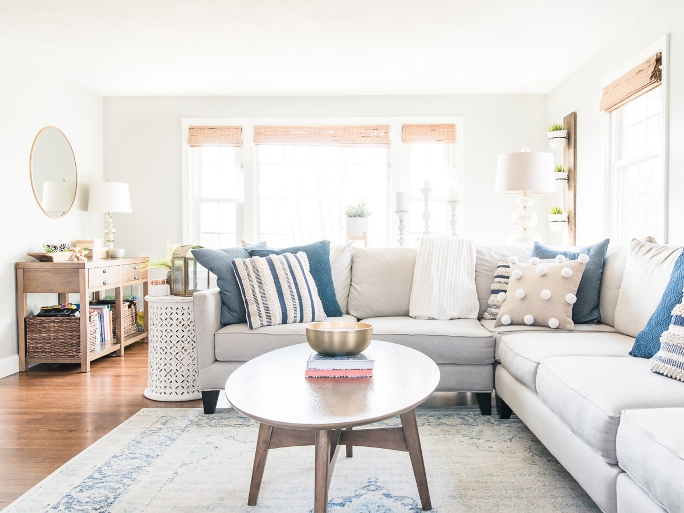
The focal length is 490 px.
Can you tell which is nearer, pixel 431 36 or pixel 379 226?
pixel 431 36

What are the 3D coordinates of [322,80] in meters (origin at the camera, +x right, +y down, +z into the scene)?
(-0.18, -1.68, 4.65)

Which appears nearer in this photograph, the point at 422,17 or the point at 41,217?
the point at 422,17

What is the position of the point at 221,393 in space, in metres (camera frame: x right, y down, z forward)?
(-0.74, 0.84, 3.02)

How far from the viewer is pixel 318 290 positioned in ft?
9.50

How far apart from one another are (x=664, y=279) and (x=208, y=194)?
171 inches

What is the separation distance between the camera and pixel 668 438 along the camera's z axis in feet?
3.70

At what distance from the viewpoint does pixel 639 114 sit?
11.4 ft

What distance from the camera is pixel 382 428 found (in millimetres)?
1661

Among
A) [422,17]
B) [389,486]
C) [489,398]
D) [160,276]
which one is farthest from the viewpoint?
[160,276]

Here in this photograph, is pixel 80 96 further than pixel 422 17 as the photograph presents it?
Yes

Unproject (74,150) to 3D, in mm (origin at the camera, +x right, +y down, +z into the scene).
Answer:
(-2493, -993, 4627)

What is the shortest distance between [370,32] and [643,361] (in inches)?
111

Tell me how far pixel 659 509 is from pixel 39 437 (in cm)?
249

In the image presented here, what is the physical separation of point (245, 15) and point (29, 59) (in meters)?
2.02

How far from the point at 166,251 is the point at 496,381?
12.5ft

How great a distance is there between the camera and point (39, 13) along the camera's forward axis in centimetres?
324

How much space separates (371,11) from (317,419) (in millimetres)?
2808

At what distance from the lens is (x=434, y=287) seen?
291 centimetres

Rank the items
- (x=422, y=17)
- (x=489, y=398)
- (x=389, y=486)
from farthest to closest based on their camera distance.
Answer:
(x=422, y=17), (x=489, y=398), (x=389, y=486)

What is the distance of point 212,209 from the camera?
17.3 ft

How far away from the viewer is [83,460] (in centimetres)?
204

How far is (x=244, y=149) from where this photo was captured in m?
5.21
